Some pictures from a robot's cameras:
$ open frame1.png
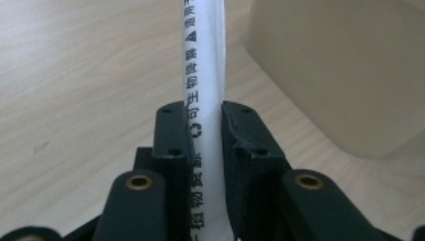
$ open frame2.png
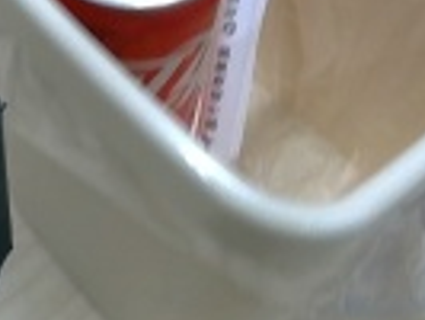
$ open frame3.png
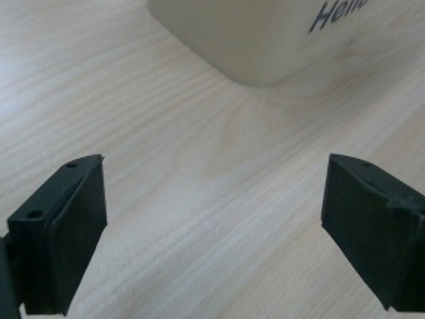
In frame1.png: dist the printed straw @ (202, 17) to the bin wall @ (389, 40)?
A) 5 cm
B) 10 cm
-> B) 10 cm
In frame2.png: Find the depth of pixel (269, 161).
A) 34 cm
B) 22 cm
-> A) 34 cm
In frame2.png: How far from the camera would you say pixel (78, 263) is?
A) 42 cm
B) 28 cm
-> B) 28 cm
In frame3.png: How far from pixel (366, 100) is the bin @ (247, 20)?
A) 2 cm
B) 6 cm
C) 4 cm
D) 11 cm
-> D) 11 cm
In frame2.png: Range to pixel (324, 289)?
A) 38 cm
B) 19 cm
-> B) 19 cm
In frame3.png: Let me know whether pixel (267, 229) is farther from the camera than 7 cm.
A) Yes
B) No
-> A) Yes
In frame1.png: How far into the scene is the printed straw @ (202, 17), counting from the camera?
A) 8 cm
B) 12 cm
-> B) 12 cm
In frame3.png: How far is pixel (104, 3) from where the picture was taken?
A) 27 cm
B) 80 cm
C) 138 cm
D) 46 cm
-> A) 27 cm
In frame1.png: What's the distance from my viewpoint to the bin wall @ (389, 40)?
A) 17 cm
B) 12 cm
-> A) 17 cm
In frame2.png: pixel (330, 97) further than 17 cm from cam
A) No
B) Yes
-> B) Yes
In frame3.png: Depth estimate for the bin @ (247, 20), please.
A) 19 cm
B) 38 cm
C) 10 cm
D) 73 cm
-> A) 19 cm
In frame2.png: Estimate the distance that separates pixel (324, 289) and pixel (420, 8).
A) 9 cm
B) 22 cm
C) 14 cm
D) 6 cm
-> C) 14 cm
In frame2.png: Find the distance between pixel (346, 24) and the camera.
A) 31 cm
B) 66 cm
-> A) 31 cm
